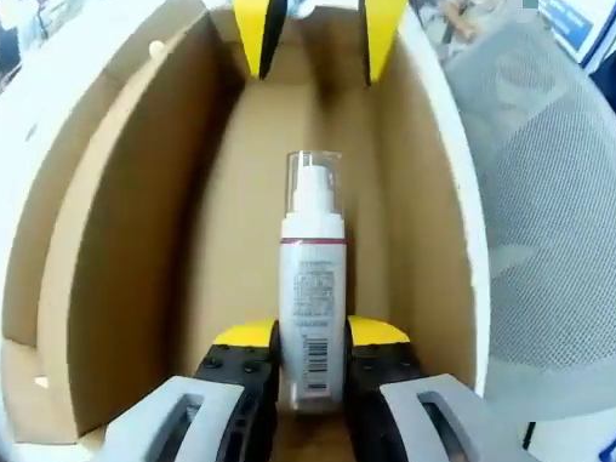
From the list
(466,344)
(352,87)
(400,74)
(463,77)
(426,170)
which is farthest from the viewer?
(463,77)

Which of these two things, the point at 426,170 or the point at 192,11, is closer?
the point at 426,170

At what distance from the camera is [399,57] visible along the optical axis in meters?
0.141

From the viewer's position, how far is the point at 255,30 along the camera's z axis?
0.281ft

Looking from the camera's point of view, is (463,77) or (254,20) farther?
(463,77)

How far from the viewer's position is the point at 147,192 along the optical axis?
122 mm

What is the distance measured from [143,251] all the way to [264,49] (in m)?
0.122

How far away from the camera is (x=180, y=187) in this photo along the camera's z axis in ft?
0.524

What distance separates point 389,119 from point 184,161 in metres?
0.153

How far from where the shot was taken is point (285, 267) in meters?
0.104

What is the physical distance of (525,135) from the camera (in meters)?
0.183

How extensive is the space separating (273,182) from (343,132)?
0.077m

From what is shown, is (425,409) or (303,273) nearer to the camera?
(425,409)

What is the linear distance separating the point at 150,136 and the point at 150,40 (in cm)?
15.7

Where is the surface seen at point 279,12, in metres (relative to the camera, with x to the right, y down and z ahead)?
(-0.015, -0.110, 0.094)

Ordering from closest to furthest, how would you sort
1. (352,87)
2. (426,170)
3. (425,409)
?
(425,409), (426,170), (352,87)

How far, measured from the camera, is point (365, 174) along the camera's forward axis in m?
0.194

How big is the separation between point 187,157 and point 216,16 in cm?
12.3

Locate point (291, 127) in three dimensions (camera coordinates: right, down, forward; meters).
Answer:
(-0.014, -0.087, 0.205)

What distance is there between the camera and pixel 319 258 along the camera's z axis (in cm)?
10.2

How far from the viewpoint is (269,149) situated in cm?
19.4

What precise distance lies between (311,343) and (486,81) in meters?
0.344

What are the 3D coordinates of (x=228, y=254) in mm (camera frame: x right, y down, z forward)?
(-52, 16, 163)
